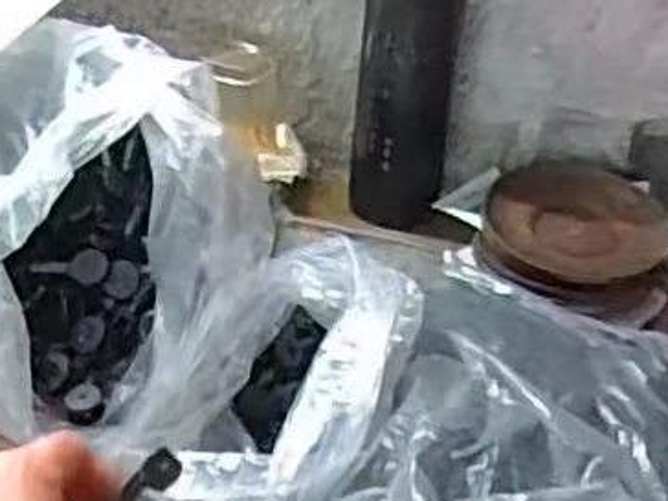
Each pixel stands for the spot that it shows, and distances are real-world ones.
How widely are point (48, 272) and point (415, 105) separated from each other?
0.28 metres

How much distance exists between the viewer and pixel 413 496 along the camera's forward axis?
0.42m

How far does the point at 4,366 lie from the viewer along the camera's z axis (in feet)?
1.58

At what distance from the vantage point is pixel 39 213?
0.50 meters

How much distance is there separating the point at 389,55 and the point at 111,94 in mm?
231

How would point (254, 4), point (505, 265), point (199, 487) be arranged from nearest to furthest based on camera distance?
point (199, 487) → point (505, 265) → point (254, 4)

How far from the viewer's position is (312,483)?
18.02 inches

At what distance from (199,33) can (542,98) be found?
0.850ft

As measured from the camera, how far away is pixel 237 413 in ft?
1.70

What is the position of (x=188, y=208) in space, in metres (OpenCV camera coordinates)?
(-0.073, -0.021, 0.517)

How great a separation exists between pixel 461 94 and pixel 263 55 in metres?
0.15

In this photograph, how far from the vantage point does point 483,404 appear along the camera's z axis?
0.49m

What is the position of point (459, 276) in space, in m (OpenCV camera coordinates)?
(0.074, 0.015, 0.618)

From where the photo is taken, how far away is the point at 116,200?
0.56m

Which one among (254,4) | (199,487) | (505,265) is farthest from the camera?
(254,4)

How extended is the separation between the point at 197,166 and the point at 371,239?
21.9cm

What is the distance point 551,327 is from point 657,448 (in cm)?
9.7

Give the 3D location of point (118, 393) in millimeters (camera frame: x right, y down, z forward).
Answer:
(-110, 73, 524)

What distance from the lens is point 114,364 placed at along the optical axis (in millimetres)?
538

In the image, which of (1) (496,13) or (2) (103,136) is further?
(1) (496,13)

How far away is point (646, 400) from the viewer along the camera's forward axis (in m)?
0.50

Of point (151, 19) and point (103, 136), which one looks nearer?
point (103, 136)
